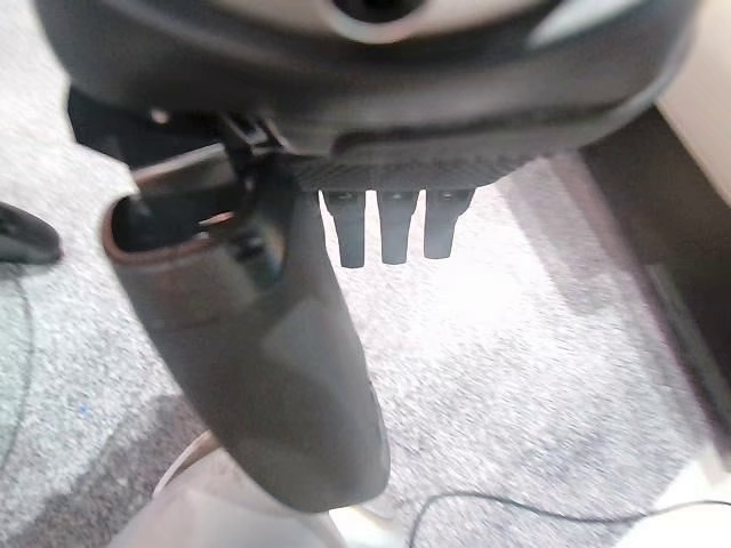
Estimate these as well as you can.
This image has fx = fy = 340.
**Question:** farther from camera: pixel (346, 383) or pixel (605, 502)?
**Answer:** Pixel (605, 502).

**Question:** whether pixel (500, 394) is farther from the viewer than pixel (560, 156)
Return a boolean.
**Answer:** False

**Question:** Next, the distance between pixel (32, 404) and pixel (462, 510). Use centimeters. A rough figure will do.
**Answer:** 57 cm.

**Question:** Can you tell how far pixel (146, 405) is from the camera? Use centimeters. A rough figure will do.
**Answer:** 44 cm.

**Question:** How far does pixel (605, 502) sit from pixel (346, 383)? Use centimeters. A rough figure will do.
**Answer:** 61 cm.

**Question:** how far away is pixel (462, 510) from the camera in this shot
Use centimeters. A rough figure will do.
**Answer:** 46 cm.

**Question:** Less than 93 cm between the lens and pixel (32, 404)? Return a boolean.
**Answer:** True

